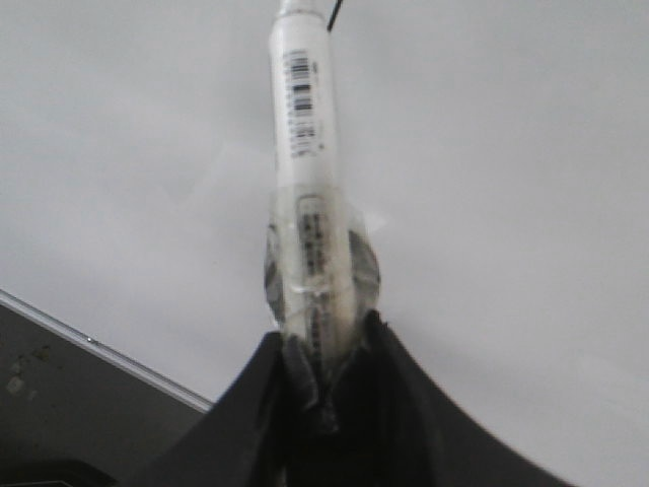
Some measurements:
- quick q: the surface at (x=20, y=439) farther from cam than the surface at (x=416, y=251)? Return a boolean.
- True
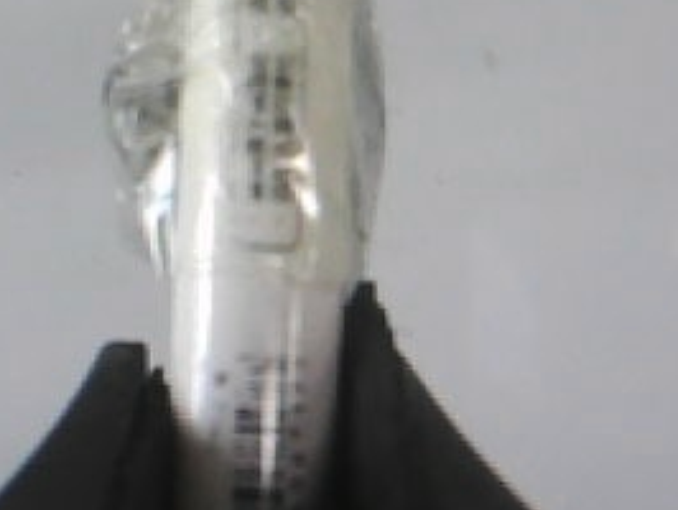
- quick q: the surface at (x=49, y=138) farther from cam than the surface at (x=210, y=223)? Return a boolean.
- True
